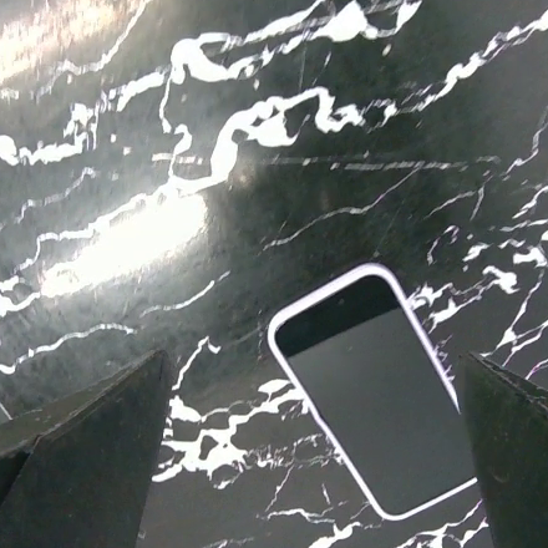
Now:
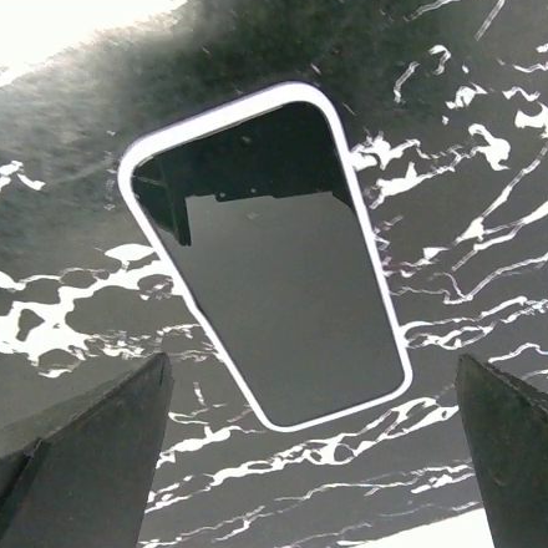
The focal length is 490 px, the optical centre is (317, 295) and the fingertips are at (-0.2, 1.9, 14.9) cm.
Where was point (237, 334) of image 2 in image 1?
[349, 436]
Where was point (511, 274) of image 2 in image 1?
out of view
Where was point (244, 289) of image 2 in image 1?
[351, 400]
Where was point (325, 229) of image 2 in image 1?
[398, 348]
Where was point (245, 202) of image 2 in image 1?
[343, 336]
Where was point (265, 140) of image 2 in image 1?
[352, 299]
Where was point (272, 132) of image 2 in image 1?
[355, 294]
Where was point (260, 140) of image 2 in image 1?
[349, 300]
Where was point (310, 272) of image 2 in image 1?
[393, 380]
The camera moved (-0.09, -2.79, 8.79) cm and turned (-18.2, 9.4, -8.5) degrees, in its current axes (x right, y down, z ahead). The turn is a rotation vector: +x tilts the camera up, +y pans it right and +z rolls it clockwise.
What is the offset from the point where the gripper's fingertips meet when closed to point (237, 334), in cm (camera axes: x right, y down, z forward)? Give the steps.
Same point in image 1: (349, 436)
Lens distortion: small
Without the rotation = (349, 436) rotated by (18.2, -9.4, 8.5) degrees = (259, 274)
Disparity in y = 274 − 334 = -60 px
Pixels from centre = 274 − 295 = -21 px
Depth = (focal length × move down − pixels from centre × move ahead) ÷ disparity = (490 × (-2.79) − (-21) × 8.79) ÷ (-60) = (-1367.1 − (-184.59)) ÷ (-60) = -1182.51 ÷ (-60) = 19.7 cm
Right of the camera = (x − centre x) × depth ÷ focal length = (237 − 317) × 19.7 ÷ 490 = -3.2 cm
Down from the camera = (y − centre y) × depth ÷ focal length = (334 − 295) × 19.7 ÷ 490 = 1.6 cm
Offset = (right, down, depth) − fingertips = (-3.2, 1.6, 19.7) − (-0.2, 1.9, 14.9) = (-3.0, -0.3, 4.8) cm
Between the fingers? no
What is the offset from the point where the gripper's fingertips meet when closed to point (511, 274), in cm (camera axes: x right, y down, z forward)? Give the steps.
Same point in image 1: out of view, so can't triangulate
Depth by eye ≈ 22.4 cm
Right of the camera = (x − centre x) × depth ÷ focal length = (511 − 317) × 22.4 ÷ 490 = 8.9 cm
Down from the camera = (y − centre y) × depth ÷ focal length = (274 − 295) × 22.4 ÷ 490 = -1.0 cm
Offset = (right, down, depth) − fingertips = (8.9, -1.0, 22.4) − (-0.2, 1.9, 14.9) = (9.1, -2.9, 7.5) cm
Between the fingers? no
